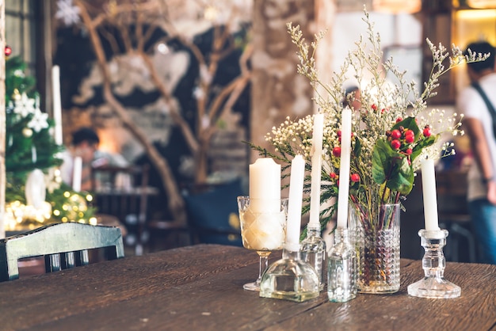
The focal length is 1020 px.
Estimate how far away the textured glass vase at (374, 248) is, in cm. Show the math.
Edge pixels: (374, 205), (374, 294)
True span ≈ 15.9 cm
Apparent span = 294 - 205 = 89 px
Distance = focal length · true span / apparent span = 1020 · 15.9 / 89 = 182.2 cm
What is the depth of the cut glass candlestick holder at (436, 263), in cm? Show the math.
Edge pixels: (434, 230), (434, 298)
True span ≈ 12.1 cm
Apparent span = 298 - 230 = 68 px
Distance = focal length · true span / apparent span = 1020 · 12.1 / 68 = 181.5 cm
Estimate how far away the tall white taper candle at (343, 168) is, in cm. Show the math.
Edge pixels: (346, 108), (342, 228)
True span ≈ 20.7 cm
Apparent span = √((346 - 342)² + (228 - 108)²) = 120 px
Distance = focal length · true span / apparent span = 1020 · 20.7 / 120 = 175.9 cm
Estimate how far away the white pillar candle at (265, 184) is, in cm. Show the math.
Edge pixels: (266, 157), (266, 211)
True span ≈ 9.5 cm
Apparent span = 211 - 157 = 54 px
Distance = focal length · true span / apparent span = 1020 · 9.5 / 54 = 179.4 cm
